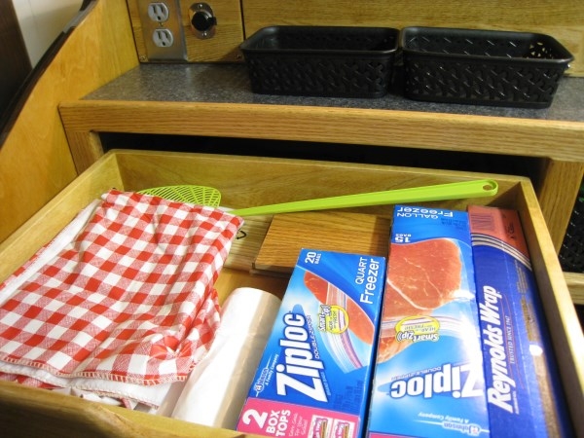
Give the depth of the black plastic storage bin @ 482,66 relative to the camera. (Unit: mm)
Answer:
Roughly 955 mm
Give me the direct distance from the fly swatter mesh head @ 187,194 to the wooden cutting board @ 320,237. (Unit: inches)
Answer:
Roughly 8.4 in
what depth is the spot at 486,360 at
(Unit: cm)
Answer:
Roughly 77.3 cm
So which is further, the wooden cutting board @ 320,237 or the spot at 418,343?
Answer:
The wooden cutting board @ 320,237
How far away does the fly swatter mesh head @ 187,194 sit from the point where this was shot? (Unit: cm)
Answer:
Roughly 107.2 cm
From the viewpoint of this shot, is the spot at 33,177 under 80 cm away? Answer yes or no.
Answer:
No
